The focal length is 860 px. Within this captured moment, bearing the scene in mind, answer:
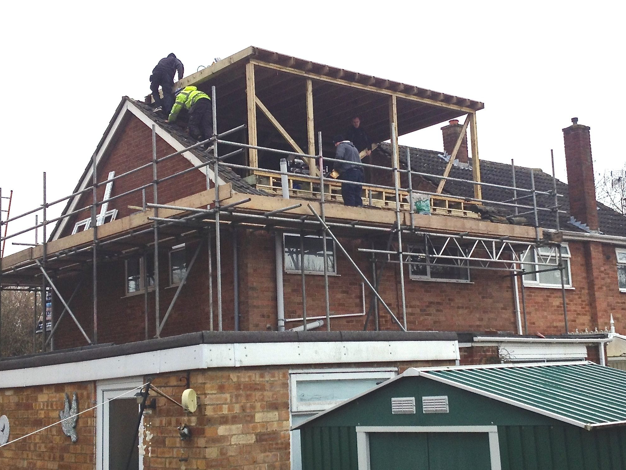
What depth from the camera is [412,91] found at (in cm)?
1684

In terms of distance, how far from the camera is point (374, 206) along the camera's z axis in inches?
631

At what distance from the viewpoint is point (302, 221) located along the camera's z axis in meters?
13.5

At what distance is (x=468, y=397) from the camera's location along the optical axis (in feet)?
27.9

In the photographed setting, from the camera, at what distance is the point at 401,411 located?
9034 mm

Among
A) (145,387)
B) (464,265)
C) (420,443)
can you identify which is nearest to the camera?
(420,443)

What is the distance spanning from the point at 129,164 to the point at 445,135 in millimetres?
11100

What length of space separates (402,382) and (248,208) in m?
4.66

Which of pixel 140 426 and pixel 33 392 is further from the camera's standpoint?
pixel 33 392

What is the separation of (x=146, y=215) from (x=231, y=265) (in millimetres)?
1632

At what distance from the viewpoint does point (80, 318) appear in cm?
1819

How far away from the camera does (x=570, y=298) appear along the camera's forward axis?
2002 cm

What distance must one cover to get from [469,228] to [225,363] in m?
6.94

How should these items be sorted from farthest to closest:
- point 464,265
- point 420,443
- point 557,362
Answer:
point 464,265, point 557,362, point 420,443

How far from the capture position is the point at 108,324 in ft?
55.7

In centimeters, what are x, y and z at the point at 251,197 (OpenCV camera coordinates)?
(-91, -55, 1270)

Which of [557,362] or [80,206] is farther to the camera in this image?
[80,206]

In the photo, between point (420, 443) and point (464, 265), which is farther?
point (464, 265)

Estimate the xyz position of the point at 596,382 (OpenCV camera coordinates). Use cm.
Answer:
(335, 175, 1021)

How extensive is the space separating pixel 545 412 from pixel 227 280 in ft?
24.2

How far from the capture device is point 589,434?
7648 millimetres

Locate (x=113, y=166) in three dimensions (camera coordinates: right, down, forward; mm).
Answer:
(-4308, -1473, 18393)

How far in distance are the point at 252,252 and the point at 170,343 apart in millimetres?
3452
